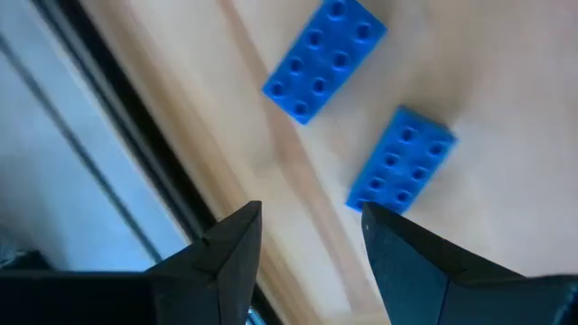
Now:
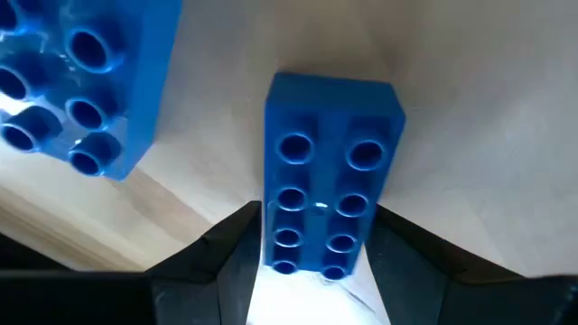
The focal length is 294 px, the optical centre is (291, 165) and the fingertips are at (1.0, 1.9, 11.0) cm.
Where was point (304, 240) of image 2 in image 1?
[383, 188]
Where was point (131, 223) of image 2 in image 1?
[264, 163]
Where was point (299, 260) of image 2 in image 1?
[373, 200]
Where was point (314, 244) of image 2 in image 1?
[387, 192]
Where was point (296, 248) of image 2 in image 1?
[376, 193]
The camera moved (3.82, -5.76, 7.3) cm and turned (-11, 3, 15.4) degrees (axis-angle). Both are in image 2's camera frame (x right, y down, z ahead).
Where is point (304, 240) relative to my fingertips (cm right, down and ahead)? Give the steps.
Match in image 1: (383, 188)
Lens distortion: small
Without the rotation = (383, 188) rotated by (11, -3, -15.4) degrees = (363, 109)
Disparity in y = 109 - 240 = -131 px
Pixels from centre = 109 - 165 = -56 px
Depth = (focal length × move down - pixels from centre × move ahead) / disparity = (294 × (-5.76) - (-56) × 7.3) / (-131) = (-1693.44 - (-408.8)) / (-131) = -1284.64 / (-131) = 9.8 cm
Right of the camera = (x - centre x) × depth / focal length = (304 - 291) × 9.8 / 294 = 0.4 cm
Down from the camera = (y - centre y) × depth / focal length = (240 - 165) × 9.8 / 294 = 2.5 cm
Offset = (right, down, depth) - fingertips = (0.4, 2.5, 9.8) - (1.0, 1.9, 11.0) = (-0.6, 0.6, -1.2) cm
Between the fingers? yes
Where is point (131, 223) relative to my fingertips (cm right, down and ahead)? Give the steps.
Match in image 1: (264, 163)
Lens distortion: small
Without the rotation = (264, 163) rotated by (11, -3, -15.4) degrees = (241, 116)
Disparity in x = 241 - 131 = 110 px
Pixels from centre = 241 - 291 = -50 px
Depth = (focal length × move right - pixels from centre × move ahead) / disparity = (294 × 3.82 - (-50) × 7.3) / 110 = (1123.08 - (-365)) / 110 = 1488.08 / 110 = 13.5 cm
Right of the camera = (x - centre x) × depth / focal length = (131 - 291) × 13.5 / 294 = -7.3 cm
Down from the camera = (y - centre y) × depth / focal length = (223 - 165) × 13.5 / 294 = 2.7 cm
Offset = (right, down, depth) - fingertips = (-7.3, 2.7, 13.5) - (1.0, 1.9, 11.0) = (-8.3, 0.8, 2.5) cm
Between the fingers? no
